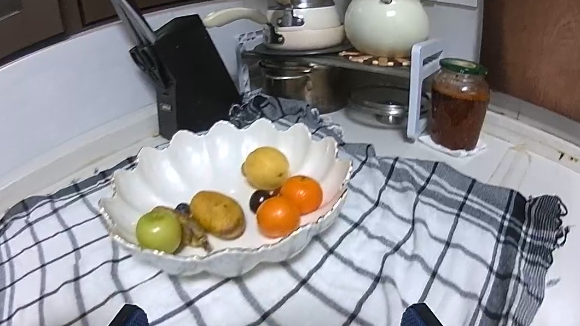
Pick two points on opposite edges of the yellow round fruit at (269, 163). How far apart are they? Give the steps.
Physical size ~ 5.7 cm
Edge pixels: (251, 186), (280, 151)
Size in pixels = sqrt((280 - 251)**2 + (186 - 151)**2) = 45 px
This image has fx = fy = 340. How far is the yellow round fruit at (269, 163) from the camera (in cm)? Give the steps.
Depth = focal length * physical size / size in pixels = 340 * 5.7 / 45 = 43.1 cm
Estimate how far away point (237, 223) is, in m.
0.354
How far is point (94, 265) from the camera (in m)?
0.366
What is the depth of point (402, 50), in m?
0.515
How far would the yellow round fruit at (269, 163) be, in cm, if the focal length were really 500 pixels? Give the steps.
Depth = focal length * physical size / size in pixels = 500 * 5.7 / 45 = 63.3 cm
